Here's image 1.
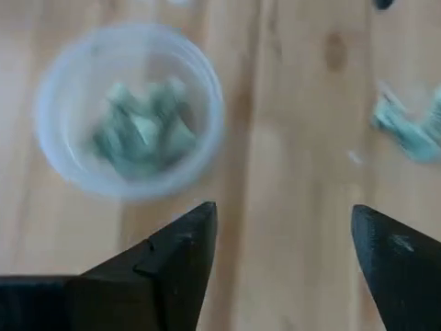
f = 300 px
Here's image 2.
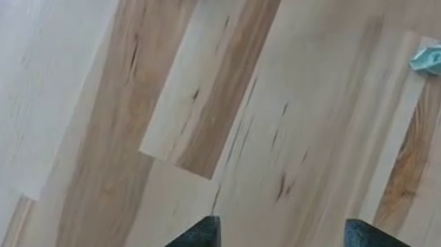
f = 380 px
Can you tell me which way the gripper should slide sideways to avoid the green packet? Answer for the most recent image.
left

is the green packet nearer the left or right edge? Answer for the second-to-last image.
left

